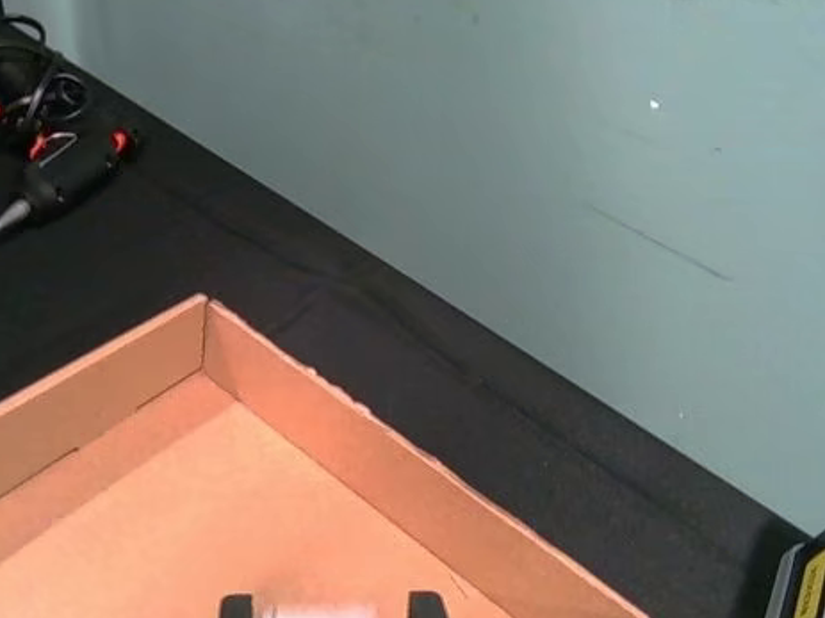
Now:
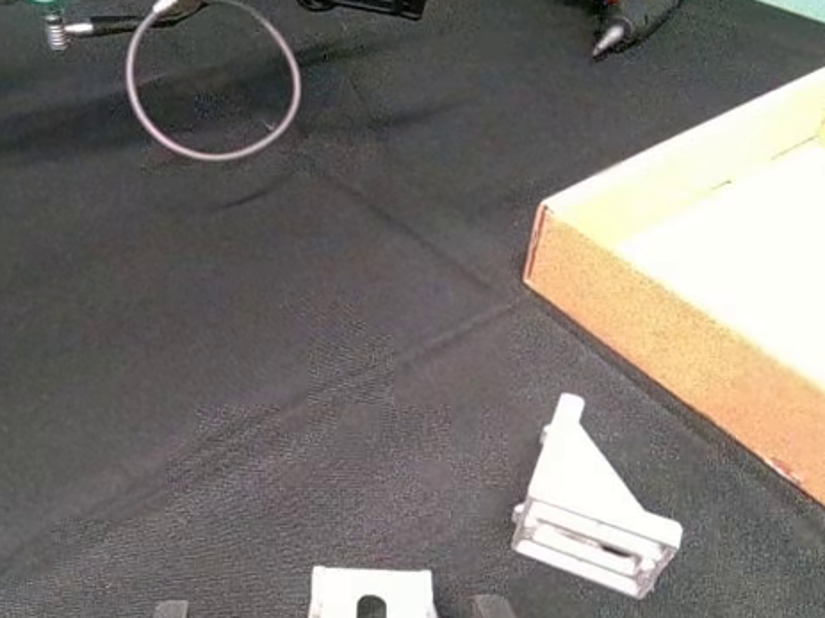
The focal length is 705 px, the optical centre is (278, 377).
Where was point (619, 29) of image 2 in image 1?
[23, 205]
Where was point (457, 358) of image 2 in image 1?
out of view
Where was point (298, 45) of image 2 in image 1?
out of view
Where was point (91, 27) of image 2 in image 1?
out of view
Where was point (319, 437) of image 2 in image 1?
out of view
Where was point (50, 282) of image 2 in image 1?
out of view
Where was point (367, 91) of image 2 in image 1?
out of view
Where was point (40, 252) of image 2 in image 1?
out of view
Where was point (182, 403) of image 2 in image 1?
out of view
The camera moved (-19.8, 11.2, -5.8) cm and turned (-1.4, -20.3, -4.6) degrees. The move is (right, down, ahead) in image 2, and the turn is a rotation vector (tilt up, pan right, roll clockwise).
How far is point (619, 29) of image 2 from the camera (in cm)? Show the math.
In image 1: (23, 205)
Lens distortion: small
Corrected for the turn = (23, 205) rotated by (1.4, 20.3, 4.6) degrees = (296, 188)
Shift in x = 296 − 619 = -323 px
Pixels from centre = 296 − 278 = 18 px
Depth = (focal length × move right − pixels from centre × move ahead) ÷ shift = (705 × (-19.8) − 18 × (-5.8)) ÷ (-323) = (-13959 − (-104.4)) ÷ (-323) = -13854.6 ÷ (-323) = 42.9 cm
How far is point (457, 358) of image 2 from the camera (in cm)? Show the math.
In image 1: out of view, so can't triangulate
Estimated depth ≈ 27.3 cm
